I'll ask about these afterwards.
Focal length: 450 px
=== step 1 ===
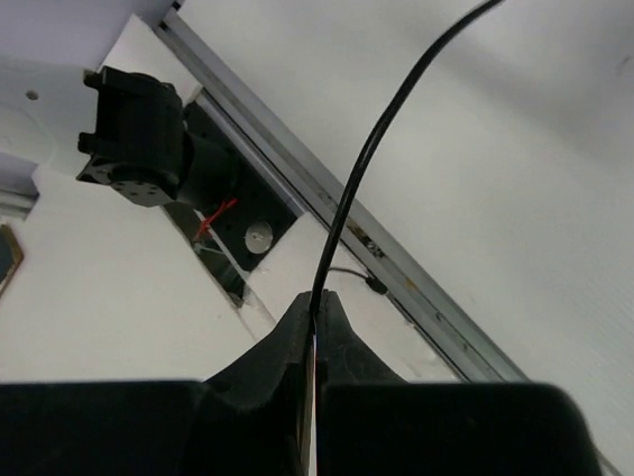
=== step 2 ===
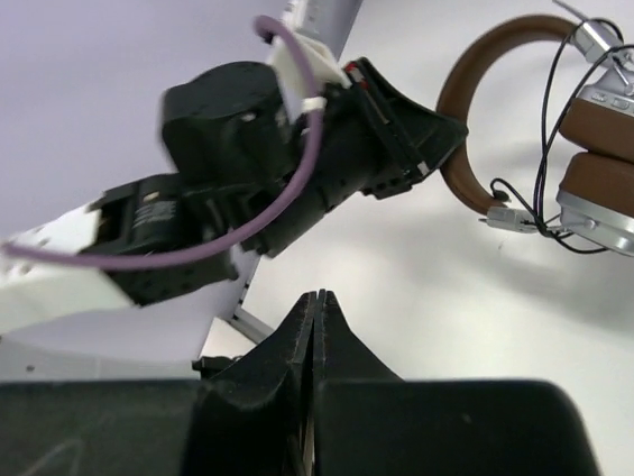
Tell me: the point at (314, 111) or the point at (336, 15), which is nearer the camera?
The point at (314, 111)
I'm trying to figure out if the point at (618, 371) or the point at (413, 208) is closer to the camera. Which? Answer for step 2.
The point at (618, 371)
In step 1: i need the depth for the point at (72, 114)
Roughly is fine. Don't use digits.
Twenty-nine centimetres
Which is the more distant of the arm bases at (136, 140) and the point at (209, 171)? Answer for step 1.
The point at (209, 171)
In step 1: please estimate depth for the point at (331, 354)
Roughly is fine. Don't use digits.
Nine centimetres
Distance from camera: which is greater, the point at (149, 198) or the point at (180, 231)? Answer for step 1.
The point at (180, 231)
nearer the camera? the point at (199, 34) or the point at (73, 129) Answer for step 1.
The point at (73, 129)
